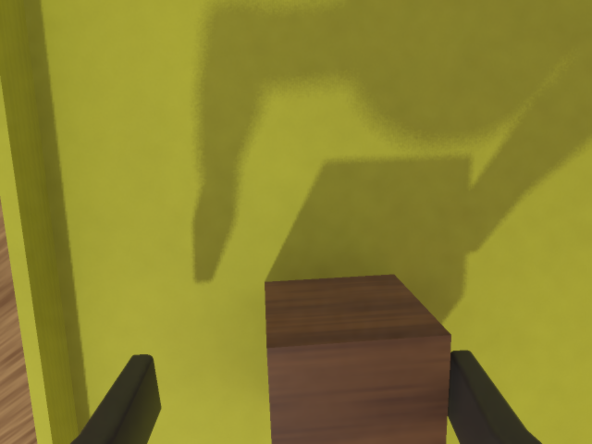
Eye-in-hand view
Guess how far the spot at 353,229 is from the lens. about 14.6 cm
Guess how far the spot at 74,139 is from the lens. about 13.2 cm
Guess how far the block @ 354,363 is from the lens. about 10.5 cm
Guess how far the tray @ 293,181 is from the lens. about 14.0 cm
